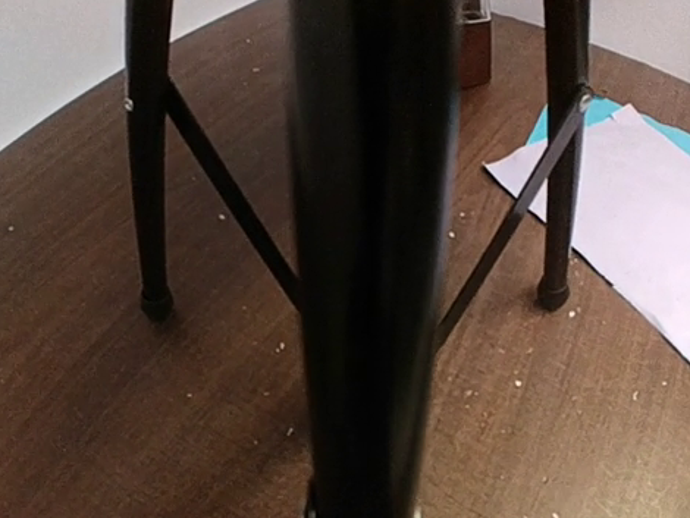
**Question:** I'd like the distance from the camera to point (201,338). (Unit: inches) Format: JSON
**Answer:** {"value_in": 10.3}

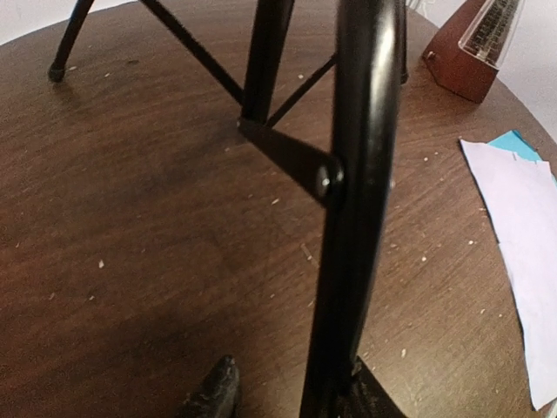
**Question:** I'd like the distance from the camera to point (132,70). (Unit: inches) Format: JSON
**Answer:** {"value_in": 9.6}

